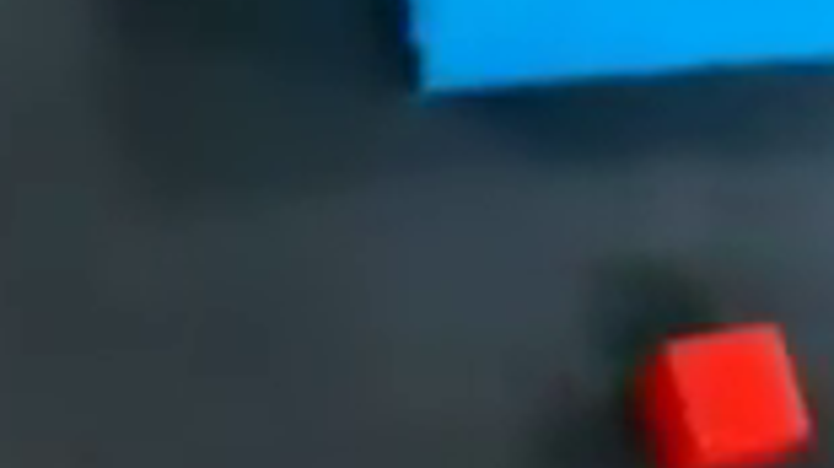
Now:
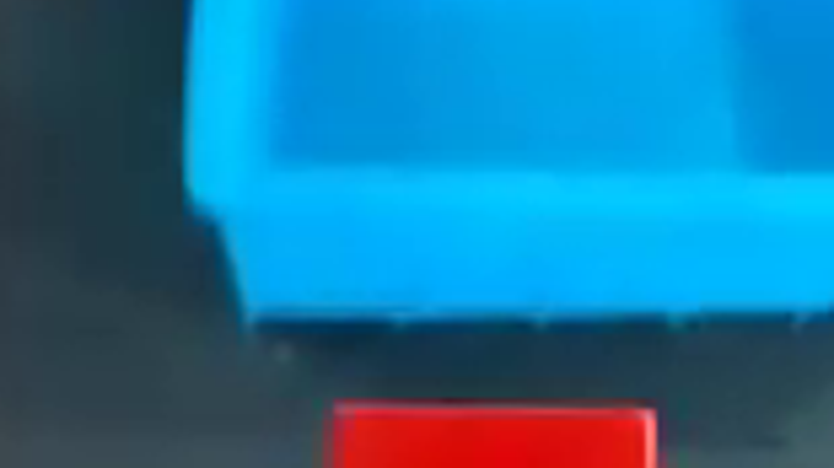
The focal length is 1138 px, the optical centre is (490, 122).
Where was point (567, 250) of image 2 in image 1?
out of view
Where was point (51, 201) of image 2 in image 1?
[223, 24]
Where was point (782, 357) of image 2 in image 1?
[830, 90]
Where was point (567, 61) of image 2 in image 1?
out of view
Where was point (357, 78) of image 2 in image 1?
out of view
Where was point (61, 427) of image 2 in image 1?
[280, 199]
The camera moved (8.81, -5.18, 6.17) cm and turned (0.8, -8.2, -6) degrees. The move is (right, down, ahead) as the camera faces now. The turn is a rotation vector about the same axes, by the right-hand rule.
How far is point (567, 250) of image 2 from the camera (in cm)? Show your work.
Match in image 1: out of view, so can't triangulate
Depth ≈ 24.7 cm
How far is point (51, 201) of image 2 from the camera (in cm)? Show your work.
Match in image 1: (223, 24)
Lens distortion: too large to triangulate
Depth ≈ 28.7 cm
